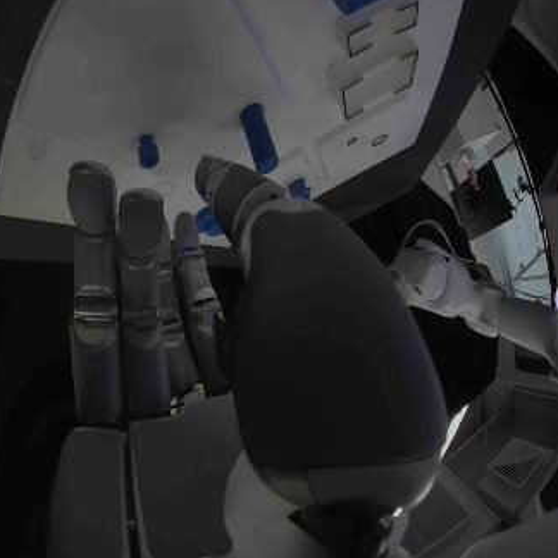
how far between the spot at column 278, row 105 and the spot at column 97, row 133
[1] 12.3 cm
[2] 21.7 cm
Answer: [1]
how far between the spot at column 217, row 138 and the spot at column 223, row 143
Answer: 0.8 cm
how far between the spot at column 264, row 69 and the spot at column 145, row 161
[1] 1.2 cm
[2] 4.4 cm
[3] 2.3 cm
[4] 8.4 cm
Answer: [4]
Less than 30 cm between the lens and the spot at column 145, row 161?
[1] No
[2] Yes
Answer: [2]
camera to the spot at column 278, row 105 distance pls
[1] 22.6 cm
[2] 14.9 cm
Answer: [2]
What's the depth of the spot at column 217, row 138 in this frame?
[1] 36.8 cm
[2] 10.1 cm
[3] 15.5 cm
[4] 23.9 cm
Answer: [3]
